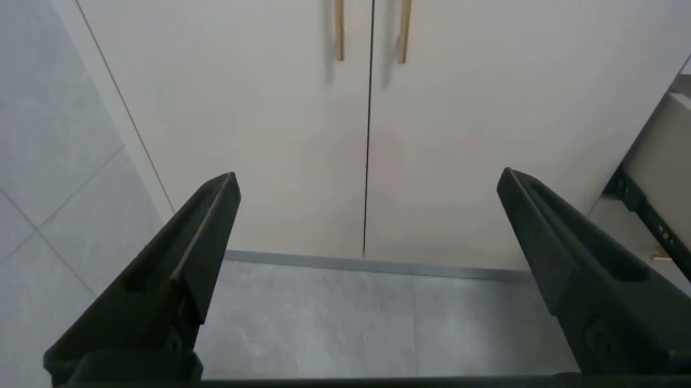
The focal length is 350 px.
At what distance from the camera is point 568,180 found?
1.917 feet

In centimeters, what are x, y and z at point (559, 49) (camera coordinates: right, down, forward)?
(28.5, -19.7, 45.2)

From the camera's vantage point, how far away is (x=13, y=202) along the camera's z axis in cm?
45.2

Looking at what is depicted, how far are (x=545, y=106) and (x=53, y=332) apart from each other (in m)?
0.816

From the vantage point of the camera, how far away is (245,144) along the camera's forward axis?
60.2 centimetres

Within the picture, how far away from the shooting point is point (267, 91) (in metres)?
0.533

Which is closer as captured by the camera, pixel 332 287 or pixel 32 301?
pixel 32 301

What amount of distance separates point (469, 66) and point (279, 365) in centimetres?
65.7

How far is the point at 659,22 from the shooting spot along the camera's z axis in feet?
1.381

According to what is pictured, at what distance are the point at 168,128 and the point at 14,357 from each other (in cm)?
39.0

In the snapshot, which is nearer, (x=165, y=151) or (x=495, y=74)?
(x=495, y=74)

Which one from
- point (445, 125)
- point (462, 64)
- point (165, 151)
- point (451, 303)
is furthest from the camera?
point (451, 303)

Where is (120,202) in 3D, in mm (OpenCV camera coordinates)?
(-408, 7, 630)

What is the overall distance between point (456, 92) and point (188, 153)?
0.466 metres

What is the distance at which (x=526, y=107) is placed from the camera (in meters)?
0.510

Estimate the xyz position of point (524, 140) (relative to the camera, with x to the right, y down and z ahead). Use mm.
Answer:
(284, -91, 545)

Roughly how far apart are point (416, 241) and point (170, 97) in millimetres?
526

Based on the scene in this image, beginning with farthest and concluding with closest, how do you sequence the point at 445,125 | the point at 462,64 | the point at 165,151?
the point at 165,151
the point at 445,125
the point at 462,64

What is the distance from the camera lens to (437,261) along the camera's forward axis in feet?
2.477

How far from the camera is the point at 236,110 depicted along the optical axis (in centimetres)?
56.0

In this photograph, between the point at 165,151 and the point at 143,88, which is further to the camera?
the point at 165,151

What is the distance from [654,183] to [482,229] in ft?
0.884

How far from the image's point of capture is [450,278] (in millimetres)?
864
